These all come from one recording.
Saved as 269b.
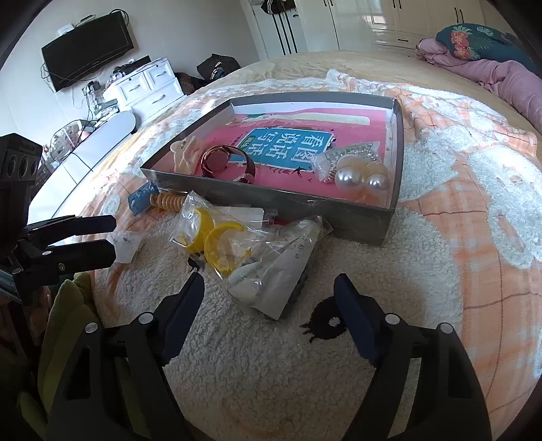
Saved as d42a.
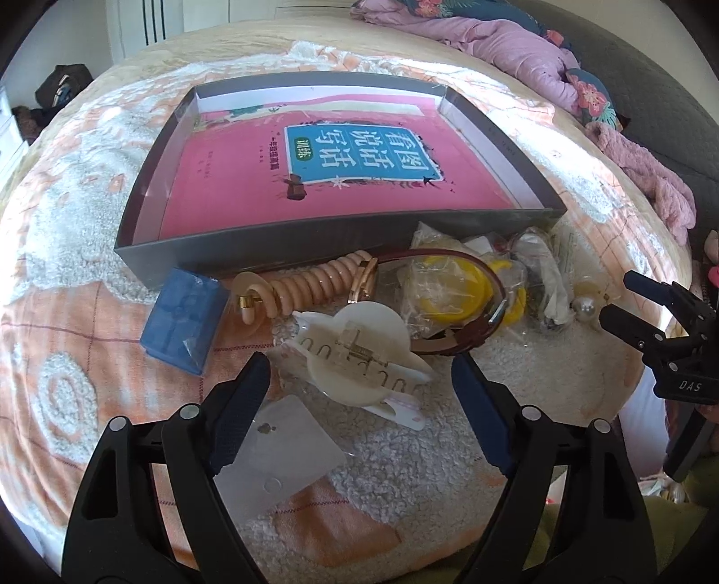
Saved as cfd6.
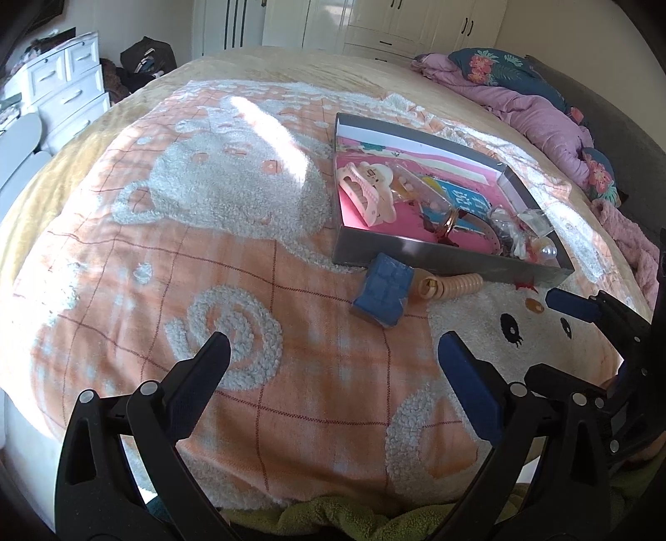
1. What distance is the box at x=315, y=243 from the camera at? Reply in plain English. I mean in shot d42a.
Depth: 13.3 cm.
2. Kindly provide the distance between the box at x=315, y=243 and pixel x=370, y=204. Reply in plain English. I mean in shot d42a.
About 6.4 cm apart.
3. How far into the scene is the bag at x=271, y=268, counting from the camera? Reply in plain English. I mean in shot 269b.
About 11.6 cm from the camera.
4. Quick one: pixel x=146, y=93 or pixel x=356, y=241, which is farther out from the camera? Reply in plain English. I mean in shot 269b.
The farther one is pixel x=146, y=93.
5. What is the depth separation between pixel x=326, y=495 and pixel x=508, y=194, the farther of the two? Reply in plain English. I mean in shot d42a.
Looks like 12.7 cm.
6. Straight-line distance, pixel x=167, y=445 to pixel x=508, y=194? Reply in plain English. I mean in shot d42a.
Straight line: 28.7 cm.
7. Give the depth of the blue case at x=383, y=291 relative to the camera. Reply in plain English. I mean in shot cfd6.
About 15.8 cm from the camera.
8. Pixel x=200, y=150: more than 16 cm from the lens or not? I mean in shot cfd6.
Yep
